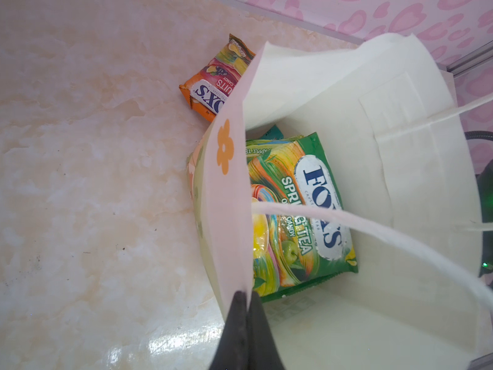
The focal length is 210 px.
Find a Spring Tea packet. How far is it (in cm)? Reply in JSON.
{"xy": [304, 251], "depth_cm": 20.4}
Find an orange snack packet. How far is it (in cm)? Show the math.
Position in the image: (208, 88)
Endpoints: (191, 108), (241, 41)
Apparent size = sqrt((241 - 191)^2 + (108 - 41)^2) = 84 px
Actual size ≈ 14.0 cm
Distance from the camera = focal length * actual size / apparent size = 210 * 14.0 / 84 = 35.0 cm
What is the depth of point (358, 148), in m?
0.205
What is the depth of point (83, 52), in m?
0.298
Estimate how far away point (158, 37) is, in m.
0.337
